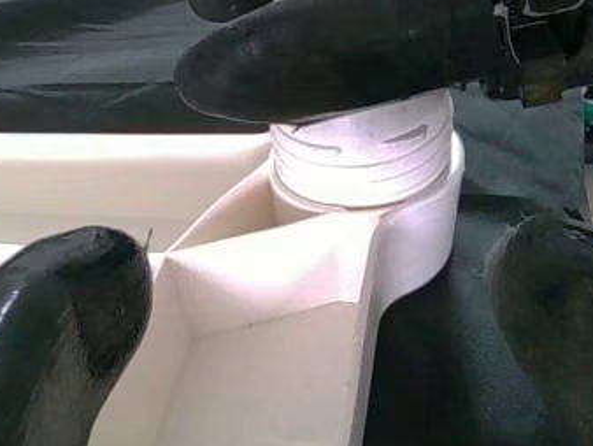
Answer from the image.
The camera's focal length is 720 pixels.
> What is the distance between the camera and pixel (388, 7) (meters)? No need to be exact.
0.14 m
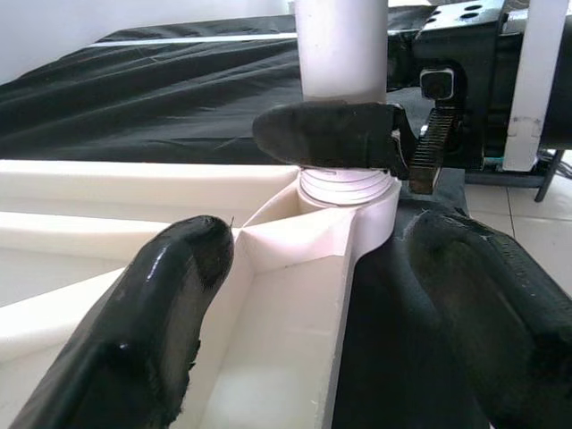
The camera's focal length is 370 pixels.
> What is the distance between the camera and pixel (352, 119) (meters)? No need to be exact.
0.12 m
